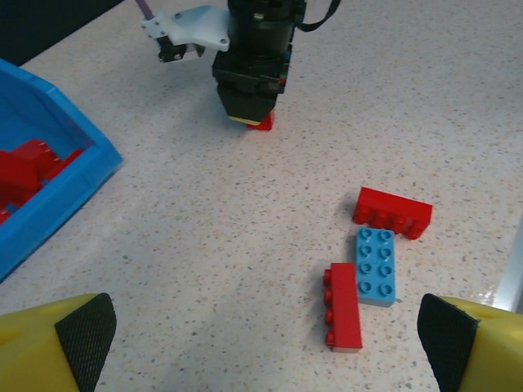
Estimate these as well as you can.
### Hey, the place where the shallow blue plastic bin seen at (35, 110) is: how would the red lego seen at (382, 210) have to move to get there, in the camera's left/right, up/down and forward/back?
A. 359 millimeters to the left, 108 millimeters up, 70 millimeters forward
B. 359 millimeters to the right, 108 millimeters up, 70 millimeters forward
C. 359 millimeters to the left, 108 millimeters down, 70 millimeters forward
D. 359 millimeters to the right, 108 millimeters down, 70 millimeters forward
A

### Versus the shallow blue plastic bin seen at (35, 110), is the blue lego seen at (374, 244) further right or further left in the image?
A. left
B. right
B

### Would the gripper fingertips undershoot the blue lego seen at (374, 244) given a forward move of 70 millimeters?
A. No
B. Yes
B

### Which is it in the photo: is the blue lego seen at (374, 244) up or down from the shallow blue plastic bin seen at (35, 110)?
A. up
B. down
B

